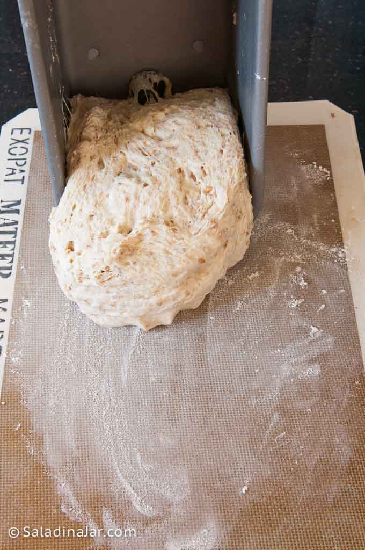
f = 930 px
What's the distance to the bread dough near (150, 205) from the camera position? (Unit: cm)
70 centimetres
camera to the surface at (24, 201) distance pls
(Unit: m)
0.82 metres
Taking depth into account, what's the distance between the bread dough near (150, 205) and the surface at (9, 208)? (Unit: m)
0.17 metres
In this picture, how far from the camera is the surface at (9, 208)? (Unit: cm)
82 centimetres
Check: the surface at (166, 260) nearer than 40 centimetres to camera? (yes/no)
No
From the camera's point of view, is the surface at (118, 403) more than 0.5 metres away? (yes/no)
Yes
